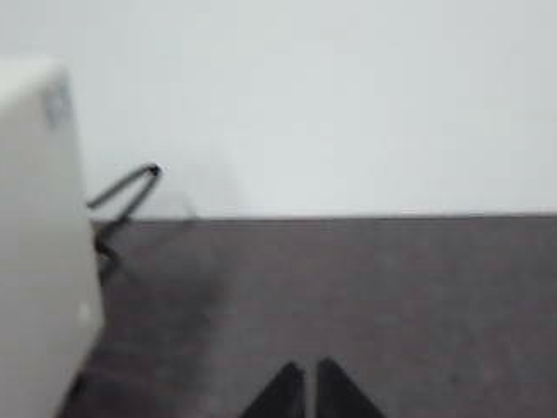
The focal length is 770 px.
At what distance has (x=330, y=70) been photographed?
2.315ft

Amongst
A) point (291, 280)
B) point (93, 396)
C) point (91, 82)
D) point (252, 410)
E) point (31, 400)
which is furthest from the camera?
point (91, 82)

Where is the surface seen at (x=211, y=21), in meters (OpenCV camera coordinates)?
(-0.061, -0.170, 0.696)

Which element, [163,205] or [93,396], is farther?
[163,205]

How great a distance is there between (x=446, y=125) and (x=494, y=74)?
63mm

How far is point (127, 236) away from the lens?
0.728 meters

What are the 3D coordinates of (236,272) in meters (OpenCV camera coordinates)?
(-0.035, 0.053, 0.647)

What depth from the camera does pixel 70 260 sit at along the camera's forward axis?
17.24 inches

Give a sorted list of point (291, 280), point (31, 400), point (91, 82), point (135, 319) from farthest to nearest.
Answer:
point (91, 82), point (291, 280), point (135, 319), point (31, 400)

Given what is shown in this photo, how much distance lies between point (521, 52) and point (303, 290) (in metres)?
0.298

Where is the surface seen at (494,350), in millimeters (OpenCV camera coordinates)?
(146, 96, 518)

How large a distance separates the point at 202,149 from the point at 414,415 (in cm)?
37.3

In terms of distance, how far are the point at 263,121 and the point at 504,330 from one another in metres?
0.306

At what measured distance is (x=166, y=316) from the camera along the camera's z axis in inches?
22.86

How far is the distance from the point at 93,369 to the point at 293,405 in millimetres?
438

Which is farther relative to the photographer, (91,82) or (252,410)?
(91,82)

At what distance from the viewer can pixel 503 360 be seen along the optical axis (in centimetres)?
50.6

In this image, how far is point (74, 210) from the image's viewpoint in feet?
1.445

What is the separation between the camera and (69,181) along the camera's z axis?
434 mm

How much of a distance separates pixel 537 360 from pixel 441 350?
62mm

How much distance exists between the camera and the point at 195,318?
0.576 meters

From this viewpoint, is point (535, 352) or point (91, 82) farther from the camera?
point (91, 82)

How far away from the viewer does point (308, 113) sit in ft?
2.370
